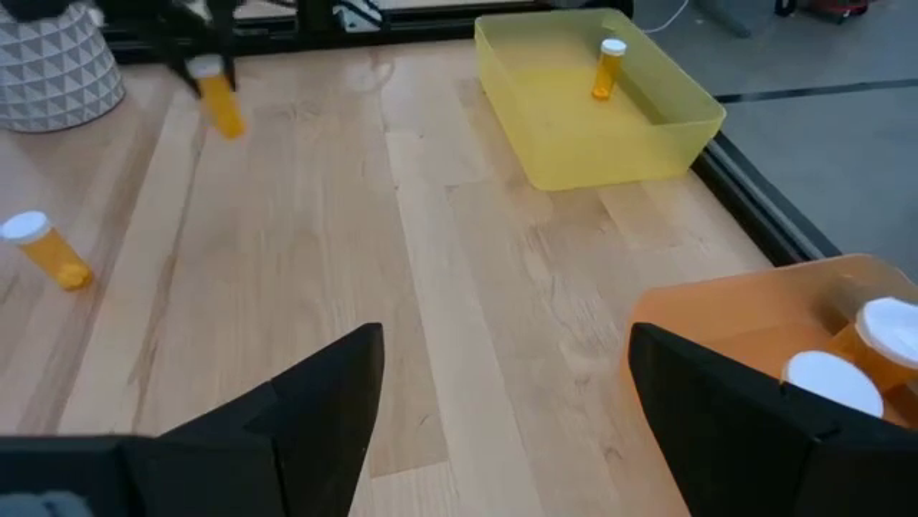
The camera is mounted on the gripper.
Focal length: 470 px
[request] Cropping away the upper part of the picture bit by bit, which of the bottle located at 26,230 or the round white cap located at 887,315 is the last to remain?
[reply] the round white cap
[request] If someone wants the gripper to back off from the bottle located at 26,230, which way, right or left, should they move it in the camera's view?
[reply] right
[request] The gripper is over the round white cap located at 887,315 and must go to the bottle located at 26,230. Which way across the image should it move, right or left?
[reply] left
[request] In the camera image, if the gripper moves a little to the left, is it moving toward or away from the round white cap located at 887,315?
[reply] away from
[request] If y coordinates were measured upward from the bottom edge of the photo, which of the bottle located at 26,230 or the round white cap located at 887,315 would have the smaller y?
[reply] the round white cap
